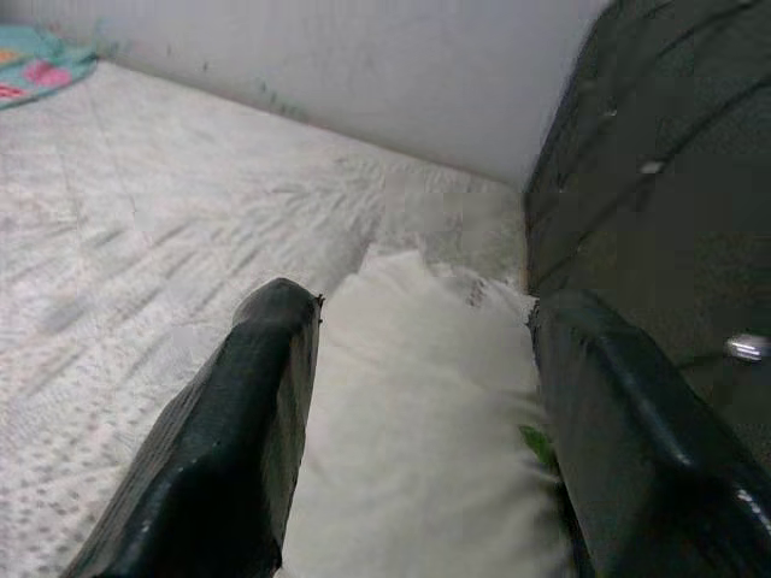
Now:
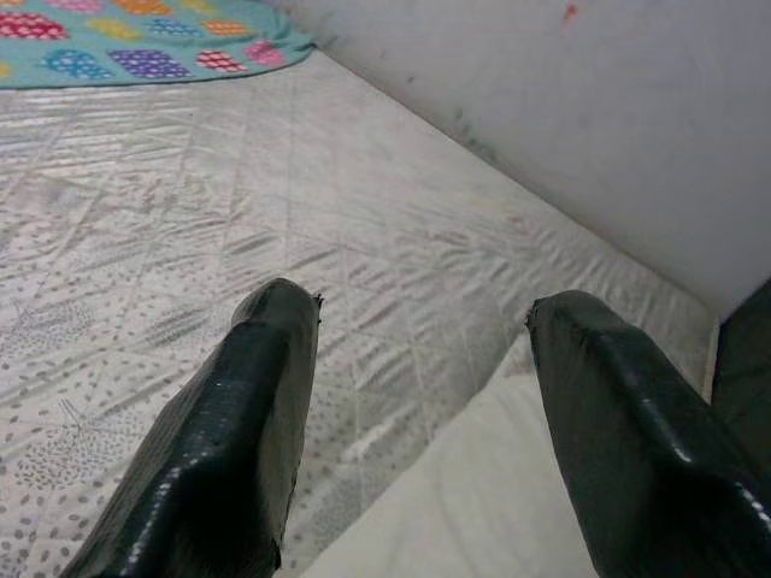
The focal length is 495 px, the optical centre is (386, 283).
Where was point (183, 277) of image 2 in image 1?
[52, 278]
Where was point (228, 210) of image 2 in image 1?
[72, 216]
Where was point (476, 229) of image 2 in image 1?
[308, 176]
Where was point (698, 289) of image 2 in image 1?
[497, 174]
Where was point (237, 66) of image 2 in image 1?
[21, 92]
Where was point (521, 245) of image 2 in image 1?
[350, 178]
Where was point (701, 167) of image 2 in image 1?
[465, 77]
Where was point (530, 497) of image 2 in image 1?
[390, 311]
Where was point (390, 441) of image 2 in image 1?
hidden
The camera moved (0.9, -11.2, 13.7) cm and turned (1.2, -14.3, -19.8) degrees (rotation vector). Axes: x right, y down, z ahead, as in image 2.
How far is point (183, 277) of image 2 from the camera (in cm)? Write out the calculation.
Same point in image 1: (52, 278)
Lens distortion: small
Corrected for the turn = (52, 278) rotated by (-1.2, 14.3, 19.8) degrees = (224, 208)
Disparity in y = 208 - 277 = -69 px
Pixels from centre = 208 - 283 = -75 px
Depth = (focal length · move down - pixels from centre · move ahead) / disparity = (495 · (-11.2) - (-75) · 13.7) / (-69) = (-5544 - (-1027.5)) / (-69) = -4516.5 / (-69) = 65.5 cm
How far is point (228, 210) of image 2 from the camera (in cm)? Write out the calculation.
Same point in image 1: (72, 216)
Lens distortion: small
Corrected for the turn = (72, 216) rotated by (-1.2, 14.3, 19.8) degrees = (257, 161)
Disparity in y = 161 - 210 = -49 px
Pixels from centre = 161 - 283 = -122 px
Depth = (focal length · move down - pixels from centre · move ahead) / disparity = (495 · (-11.2) - (-122) · 13.7) / (-49) = (-5544 - (-1671.4)) / (-49) = -3872.6 / (-49) = 79.0 cm
